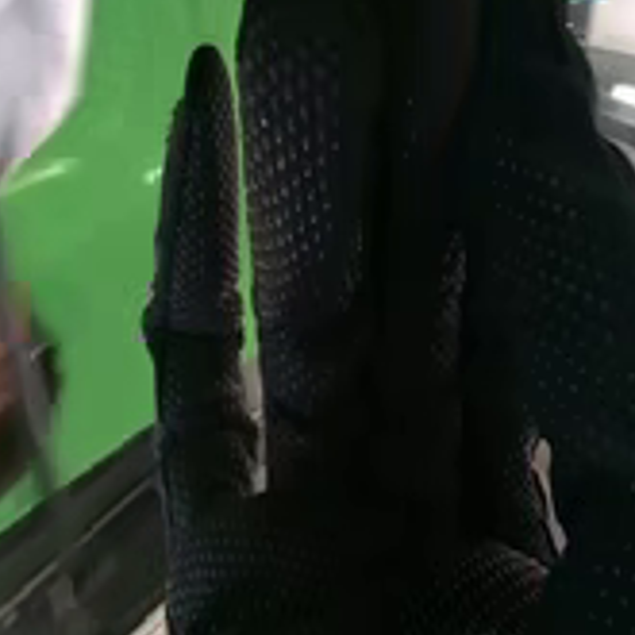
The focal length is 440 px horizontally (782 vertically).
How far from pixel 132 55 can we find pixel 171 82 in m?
0.11

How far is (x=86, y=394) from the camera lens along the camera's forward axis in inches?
55.03

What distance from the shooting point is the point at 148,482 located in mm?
2931

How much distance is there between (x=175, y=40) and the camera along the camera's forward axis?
3.980ft

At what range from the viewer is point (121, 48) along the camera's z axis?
3.733ft

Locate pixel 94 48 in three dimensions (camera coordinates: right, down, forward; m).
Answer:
(-0.560, -0.382, 1.103)

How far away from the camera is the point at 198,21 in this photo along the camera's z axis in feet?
4.06

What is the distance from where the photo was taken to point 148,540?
273.3 centimetres

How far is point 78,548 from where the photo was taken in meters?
2.75

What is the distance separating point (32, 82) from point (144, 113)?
1.747 ft

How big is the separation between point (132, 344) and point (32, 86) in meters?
0.78

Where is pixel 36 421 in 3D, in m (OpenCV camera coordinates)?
(-0.248, 0.051, 0.400)

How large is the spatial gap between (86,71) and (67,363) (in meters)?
0.51

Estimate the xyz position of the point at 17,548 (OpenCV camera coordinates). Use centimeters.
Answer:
(-175.0, 75.5, 267.0)

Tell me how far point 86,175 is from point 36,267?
0.20 metres

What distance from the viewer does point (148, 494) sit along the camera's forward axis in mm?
2852

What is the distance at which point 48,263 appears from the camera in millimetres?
1219

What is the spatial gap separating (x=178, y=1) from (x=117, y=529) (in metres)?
2.19
